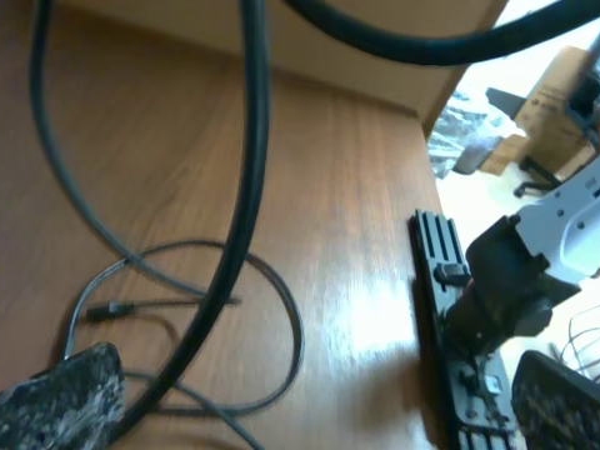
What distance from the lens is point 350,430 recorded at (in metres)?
0.36

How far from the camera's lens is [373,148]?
0.70 metres

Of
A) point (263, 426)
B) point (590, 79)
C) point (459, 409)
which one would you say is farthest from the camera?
point (590, 79)

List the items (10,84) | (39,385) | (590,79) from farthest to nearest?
1. (590,79)
2. (10,84)
3. (39,385)

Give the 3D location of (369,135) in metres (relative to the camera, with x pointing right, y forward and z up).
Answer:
(0.125, 0.724, 0.160)

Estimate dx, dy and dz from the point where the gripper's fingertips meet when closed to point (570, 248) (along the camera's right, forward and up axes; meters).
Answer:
(0.210, 0.212, 0.016)

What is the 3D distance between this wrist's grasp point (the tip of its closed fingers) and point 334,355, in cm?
32.9

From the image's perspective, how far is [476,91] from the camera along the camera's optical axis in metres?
2.06

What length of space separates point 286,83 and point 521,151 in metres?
2.24

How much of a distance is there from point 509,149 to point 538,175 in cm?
46.6

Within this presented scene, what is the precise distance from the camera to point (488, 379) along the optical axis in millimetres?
393

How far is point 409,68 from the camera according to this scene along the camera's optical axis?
0.78m

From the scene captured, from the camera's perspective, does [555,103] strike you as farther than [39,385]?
Yes

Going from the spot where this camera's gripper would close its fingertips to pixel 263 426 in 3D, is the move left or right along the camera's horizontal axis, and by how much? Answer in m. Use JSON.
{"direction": "left", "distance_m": 0.036}

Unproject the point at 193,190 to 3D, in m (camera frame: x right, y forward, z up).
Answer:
(-0.133, 0.517, 0.043)

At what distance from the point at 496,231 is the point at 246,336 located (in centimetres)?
25.5

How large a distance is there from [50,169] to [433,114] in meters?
0.69

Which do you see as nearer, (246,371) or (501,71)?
(246,371)

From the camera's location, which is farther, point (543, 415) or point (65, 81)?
point (65, 81)

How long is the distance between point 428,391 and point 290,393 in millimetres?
143

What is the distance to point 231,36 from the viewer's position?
77.9cm

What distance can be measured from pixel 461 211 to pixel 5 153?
6.540ft

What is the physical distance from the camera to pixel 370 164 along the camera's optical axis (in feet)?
2.17

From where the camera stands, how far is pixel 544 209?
0.32m

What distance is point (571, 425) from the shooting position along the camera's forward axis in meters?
0.07

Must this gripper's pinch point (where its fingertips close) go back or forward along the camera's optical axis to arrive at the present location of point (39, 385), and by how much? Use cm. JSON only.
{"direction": "back", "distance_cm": 2.1}

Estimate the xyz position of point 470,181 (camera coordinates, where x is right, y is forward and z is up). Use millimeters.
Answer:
(1002, 2321, 253)
